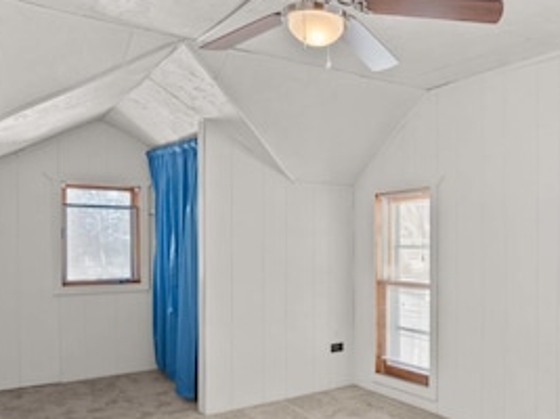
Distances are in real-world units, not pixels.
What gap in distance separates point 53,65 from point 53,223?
286 cm

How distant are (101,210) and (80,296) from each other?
2.86ft

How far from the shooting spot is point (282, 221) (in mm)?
5028

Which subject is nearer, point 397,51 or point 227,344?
point 397,51

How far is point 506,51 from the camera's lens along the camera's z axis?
340 cm

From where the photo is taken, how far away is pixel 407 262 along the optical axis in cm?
489

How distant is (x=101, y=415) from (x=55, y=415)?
35cm

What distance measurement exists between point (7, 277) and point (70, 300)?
550 mm

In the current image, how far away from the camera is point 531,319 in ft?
11.3

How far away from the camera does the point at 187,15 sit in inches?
130

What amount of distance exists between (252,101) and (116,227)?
284cm

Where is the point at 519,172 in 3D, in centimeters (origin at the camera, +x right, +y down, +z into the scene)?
(158, -25, 357)

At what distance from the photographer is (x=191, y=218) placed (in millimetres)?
5253

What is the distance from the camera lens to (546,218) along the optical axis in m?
3.36

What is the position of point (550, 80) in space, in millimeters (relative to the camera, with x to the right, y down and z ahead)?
(1686, -812, 3357)

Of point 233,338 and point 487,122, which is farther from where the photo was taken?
point 233,338

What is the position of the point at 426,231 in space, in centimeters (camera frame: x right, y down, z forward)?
(125, 19, 470)

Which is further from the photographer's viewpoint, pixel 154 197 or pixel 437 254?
pixel 154 197

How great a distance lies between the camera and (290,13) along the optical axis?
2.24 m

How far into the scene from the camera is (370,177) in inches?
200

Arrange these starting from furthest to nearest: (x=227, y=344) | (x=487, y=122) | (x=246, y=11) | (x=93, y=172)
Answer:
1. (x=93, y=172)
2. (x=227, y=344)
3. (x=487, y=122)
4. (x=246, y=11)

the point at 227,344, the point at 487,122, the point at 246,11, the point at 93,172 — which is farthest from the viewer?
the point at 93,172

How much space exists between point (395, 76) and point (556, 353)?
2.21 m
